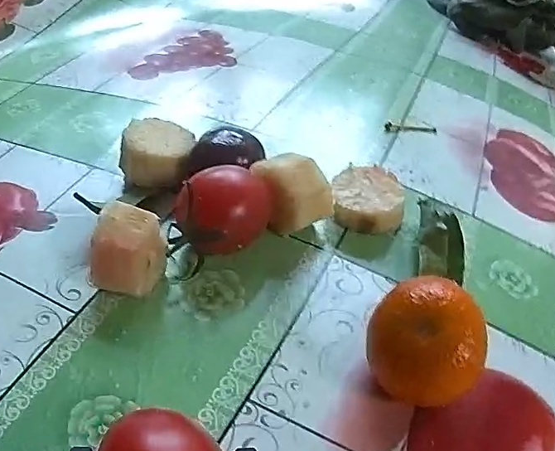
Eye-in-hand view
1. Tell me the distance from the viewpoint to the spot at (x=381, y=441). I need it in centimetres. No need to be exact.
Roughly 13 cm.
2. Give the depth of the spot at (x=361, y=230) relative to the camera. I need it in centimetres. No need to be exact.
20 cm.
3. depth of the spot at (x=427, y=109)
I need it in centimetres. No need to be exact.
It's roughly 29 cm from the lens.
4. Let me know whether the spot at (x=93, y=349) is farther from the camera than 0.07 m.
yes
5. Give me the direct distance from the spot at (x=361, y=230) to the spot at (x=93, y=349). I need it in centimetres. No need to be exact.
I'd say 11 cm.
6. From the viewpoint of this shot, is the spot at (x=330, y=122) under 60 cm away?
yes
